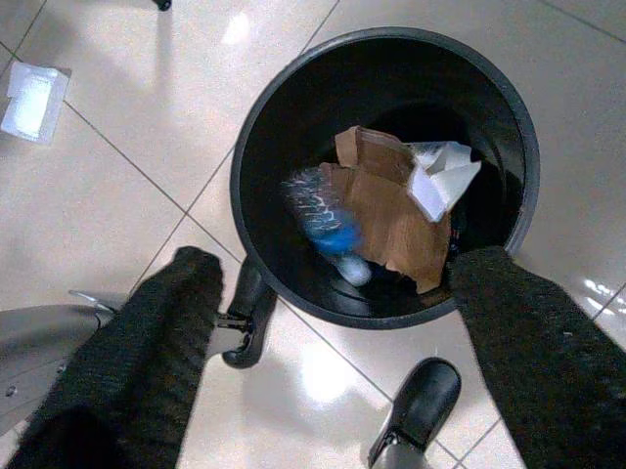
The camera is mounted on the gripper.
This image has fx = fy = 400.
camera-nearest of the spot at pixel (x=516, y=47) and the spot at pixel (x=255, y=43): the spot at pixel (x=516, y=47)
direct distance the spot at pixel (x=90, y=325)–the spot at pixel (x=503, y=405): 331 mm
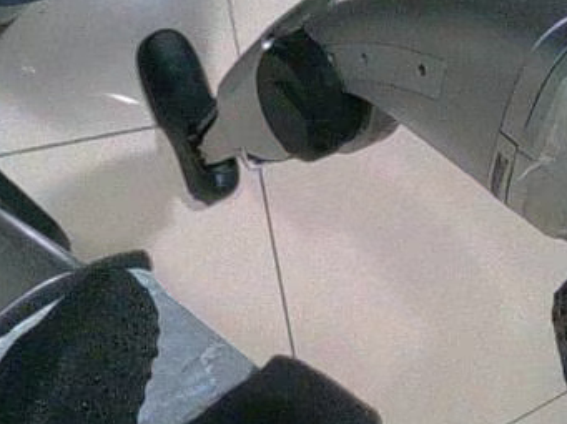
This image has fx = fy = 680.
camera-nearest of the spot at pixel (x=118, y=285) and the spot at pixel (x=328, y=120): the spot at pixel (x=118, y=285)
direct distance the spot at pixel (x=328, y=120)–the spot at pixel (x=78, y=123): 341 mm
